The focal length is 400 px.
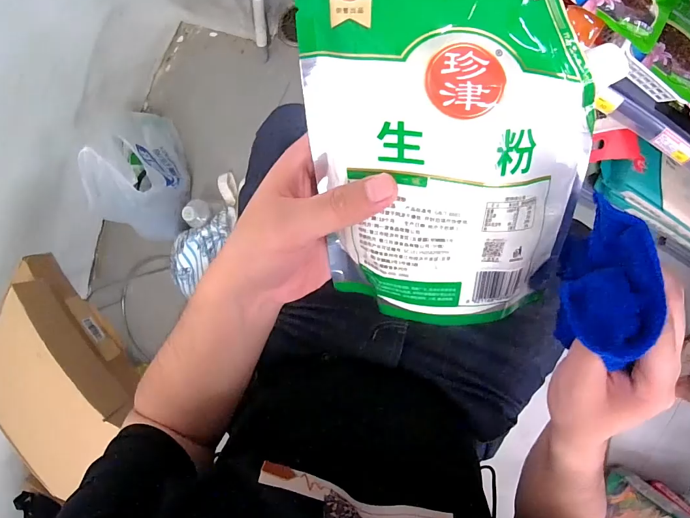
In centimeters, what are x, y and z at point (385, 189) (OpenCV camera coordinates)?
(1.9, -3.3, 18.9)

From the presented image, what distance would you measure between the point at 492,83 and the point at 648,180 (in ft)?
2.457

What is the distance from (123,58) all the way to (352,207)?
0.969 metres

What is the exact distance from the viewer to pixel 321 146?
19.6 cm

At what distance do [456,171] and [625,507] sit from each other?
4.232 feet

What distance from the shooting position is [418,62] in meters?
0.150

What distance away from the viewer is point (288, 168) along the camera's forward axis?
0.210m

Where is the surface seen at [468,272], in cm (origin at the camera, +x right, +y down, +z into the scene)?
(6.9, 0.7, 21.7)

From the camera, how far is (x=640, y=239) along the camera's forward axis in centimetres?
13.9

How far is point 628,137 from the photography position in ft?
1.914

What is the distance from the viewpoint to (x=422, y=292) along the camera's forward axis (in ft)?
0.749

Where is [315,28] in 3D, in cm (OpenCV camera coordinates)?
(-1.6, -10.3, 15.9)

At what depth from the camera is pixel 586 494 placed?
241 mm

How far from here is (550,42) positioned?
0.478 feet

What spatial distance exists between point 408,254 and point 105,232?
114.1cm

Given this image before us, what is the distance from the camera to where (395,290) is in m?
0.232
